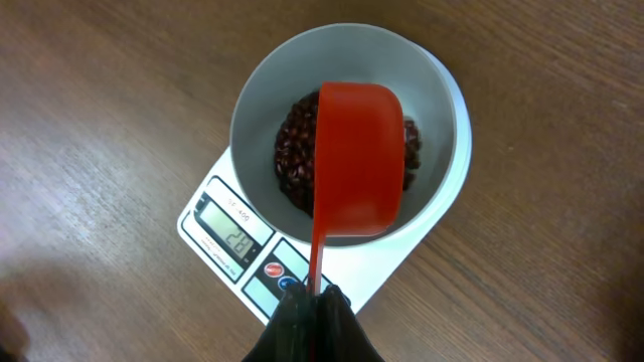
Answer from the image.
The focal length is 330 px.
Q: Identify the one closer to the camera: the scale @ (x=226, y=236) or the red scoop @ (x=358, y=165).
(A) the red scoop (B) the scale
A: (A)
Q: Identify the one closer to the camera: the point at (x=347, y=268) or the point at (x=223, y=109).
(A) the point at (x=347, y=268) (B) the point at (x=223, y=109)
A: (A)
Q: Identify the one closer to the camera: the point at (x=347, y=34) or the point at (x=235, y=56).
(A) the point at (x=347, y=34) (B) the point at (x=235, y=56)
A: (A)
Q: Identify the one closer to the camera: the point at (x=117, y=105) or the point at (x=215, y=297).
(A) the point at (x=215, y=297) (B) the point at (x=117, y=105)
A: (A)
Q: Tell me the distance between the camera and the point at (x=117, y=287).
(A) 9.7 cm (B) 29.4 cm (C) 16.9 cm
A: (B)
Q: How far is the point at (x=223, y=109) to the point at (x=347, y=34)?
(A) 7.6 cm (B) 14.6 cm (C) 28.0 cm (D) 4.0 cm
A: (B)
